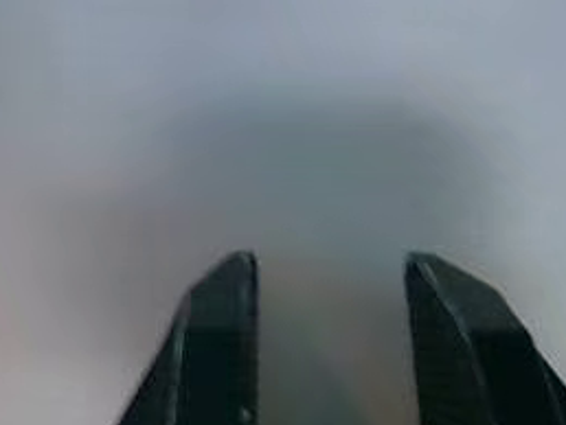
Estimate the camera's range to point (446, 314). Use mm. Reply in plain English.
The range from the camera to point (446, 314) is 95 millimetres.
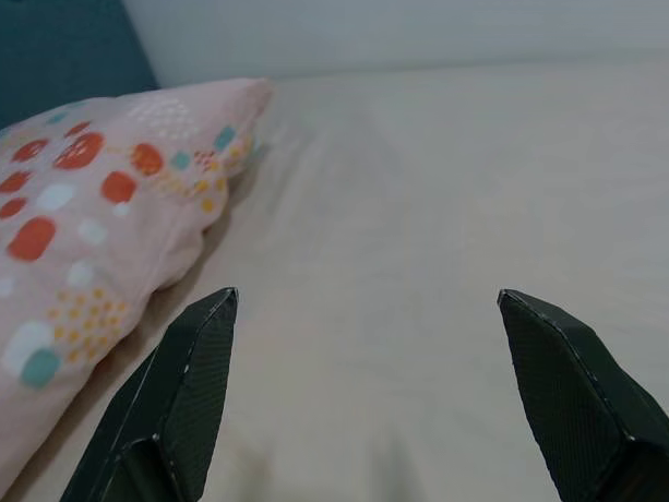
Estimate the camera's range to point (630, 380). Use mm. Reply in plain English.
The range from the camera to point (630, 380) is 75 millimetres.
